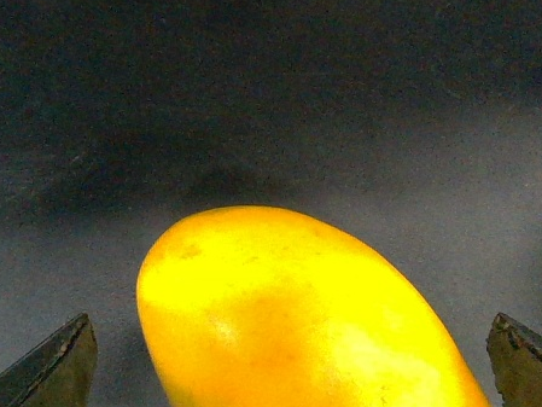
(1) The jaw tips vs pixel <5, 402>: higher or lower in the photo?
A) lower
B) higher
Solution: B) higher
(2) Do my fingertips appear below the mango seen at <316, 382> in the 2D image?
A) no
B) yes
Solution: A) no
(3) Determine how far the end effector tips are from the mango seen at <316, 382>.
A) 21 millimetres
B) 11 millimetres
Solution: A) 21 millimetres
